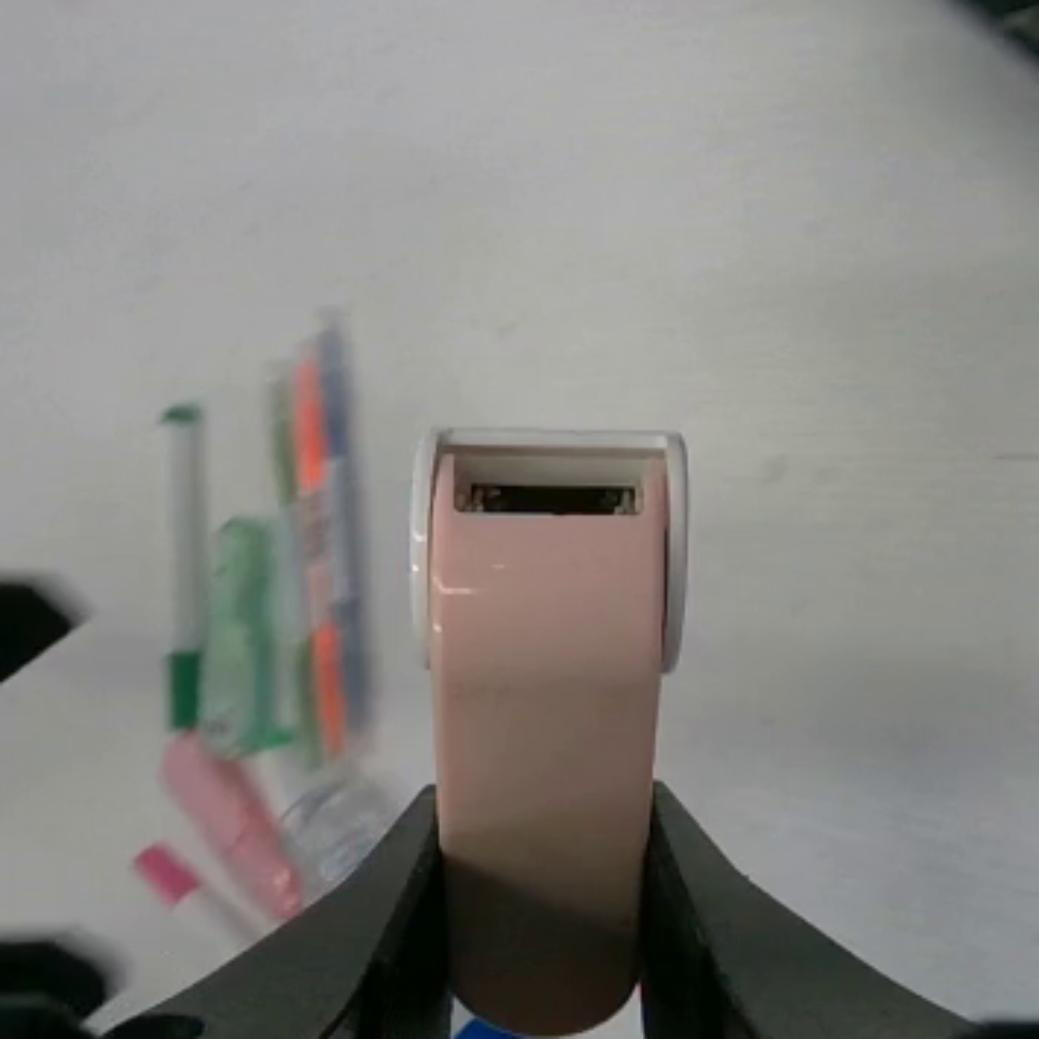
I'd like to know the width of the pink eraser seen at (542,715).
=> approx. 0.021m
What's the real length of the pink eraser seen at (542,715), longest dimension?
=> approx. 0.067m
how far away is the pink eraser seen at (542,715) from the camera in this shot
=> approx. 0.109m
